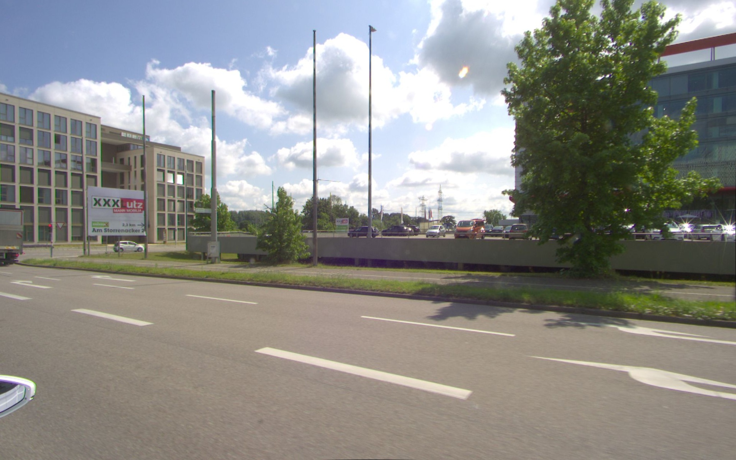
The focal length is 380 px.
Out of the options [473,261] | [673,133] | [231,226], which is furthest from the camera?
[231,226]

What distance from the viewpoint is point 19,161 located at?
229 feet

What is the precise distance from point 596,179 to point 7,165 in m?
92.9

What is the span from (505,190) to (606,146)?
3.40 m

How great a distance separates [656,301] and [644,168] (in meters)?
5.16

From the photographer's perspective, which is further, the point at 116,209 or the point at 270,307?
the point at 116,209

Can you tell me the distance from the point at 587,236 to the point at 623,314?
548 cm

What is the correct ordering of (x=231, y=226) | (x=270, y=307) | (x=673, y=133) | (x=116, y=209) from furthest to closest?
1. (x=231, y=226)
2. (x=116, y=209)
3. (x=673, y=133)
4. (x=270, y=307)

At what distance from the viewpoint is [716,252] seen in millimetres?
15216

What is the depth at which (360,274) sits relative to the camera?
15.2 m

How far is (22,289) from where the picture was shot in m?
11.9

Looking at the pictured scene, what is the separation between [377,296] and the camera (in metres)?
10.5

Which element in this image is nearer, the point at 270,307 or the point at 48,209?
the point at 270,307

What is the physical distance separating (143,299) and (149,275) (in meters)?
8.30

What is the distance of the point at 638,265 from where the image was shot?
651 inches

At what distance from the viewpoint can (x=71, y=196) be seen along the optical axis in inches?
3031

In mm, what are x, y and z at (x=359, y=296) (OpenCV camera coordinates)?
(-264, 1610, 10693)

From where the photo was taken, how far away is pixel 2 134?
222ft

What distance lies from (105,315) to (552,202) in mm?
14219

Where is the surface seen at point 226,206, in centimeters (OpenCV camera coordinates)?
(-1890, -392, 4999)

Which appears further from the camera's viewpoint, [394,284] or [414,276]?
[414,276]

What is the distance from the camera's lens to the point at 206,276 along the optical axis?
1509 cm

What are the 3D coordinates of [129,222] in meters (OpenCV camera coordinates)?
(-22.93, -1.37, 36.16)
